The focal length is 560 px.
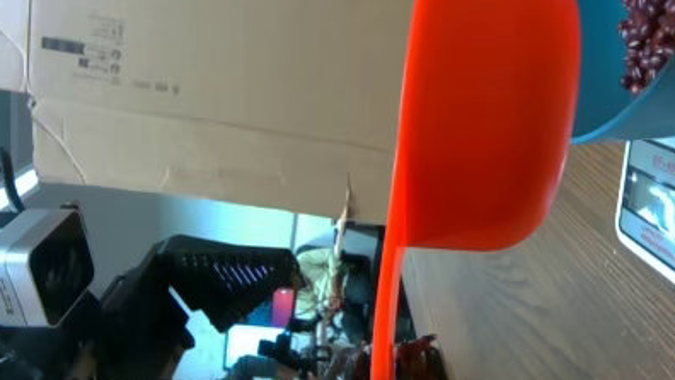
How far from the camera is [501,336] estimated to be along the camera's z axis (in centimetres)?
48.8

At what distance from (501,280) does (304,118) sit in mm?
598

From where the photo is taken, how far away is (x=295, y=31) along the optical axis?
958mm

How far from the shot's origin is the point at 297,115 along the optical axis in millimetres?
1020

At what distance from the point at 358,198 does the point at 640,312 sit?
0.801 meters

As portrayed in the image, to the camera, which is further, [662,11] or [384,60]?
[384,60]

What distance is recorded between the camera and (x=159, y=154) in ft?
3.403

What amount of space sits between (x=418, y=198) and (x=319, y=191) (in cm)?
98.0

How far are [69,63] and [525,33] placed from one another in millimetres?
1014

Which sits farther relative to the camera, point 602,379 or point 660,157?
point 602,379

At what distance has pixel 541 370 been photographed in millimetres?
403

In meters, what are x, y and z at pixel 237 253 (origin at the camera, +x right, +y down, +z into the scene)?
(-0.056, 0.036, 0.329)

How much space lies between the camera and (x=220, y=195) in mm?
1072

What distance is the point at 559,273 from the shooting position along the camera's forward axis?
393 mm

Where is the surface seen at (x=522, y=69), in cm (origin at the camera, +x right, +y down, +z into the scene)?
(3.1, -2.0, 9.0)

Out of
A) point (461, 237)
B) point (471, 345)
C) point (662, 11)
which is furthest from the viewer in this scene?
point (471, 345)

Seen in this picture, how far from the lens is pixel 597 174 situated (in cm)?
35.6

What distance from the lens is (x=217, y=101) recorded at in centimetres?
100.4

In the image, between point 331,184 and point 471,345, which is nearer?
point 471,345

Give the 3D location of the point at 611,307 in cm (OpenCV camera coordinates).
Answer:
(16.6, 7.2, 32.2)

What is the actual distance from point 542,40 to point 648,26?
6.43 inches

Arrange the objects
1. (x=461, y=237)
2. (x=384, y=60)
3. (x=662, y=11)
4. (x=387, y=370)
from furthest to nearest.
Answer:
(x=384, y=60) > (x=662, y=11) > (x=461, y=237) > (x=387, y=370)

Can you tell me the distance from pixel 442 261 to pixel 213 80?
1.721 feet
